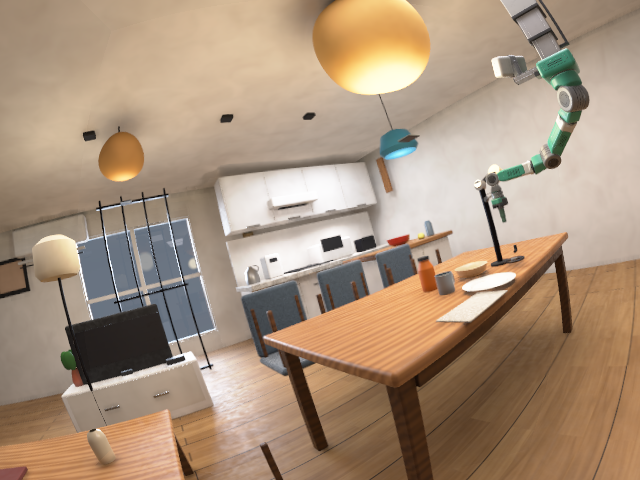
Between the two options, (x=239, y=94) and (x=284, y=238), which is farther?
(x=284, y=238)

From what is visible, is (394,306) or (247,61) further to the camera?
(247,61)

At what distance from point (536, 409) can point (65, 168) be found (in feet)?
14.545

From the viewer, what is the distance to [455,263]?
212.5cm

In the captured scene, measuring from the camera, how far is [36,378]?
298.7 centimetres

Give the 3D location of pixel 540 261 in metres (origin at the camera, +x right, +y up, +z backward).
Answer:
(1.153, -0.112, -1.327)

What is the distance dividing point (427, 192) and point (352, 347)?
4287 millimetres

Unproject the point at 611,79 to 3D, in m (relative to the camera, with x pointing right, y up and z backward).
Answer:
(3.277, 1.804, -2.009)

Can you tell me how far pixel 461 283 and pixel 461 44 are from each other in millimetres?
2442

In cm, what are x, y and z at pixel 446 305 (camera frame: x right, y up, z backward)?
(51.8, -26.8, -117.2)

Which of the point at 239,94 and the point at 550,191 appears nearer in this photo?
the point at 239,94

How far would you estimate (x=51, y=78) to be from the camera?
4.303 ft

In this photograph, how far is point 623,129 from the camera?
2.079m

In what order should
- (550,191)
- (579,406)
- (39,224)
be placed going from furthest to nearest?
(39,224)
(550,191)
(579,406)

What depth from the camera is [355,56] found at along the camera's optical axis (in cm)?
150.6

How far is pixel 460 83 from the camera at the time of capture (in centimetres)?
331.8

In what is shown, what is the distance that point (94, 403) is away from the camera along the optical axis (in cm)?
185.8

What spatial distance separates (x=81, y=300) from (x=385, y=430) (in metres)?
4.560

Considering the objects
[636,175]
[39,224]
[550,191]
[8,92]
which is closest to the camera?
[8,92]

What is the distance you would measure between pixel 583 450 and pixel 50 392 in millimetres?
5959

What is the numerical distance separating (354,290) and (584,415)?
1659 millimetres

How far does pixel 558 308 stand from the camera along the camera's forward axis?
219.2 centimetres

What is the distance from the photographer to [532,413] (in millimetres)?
1140
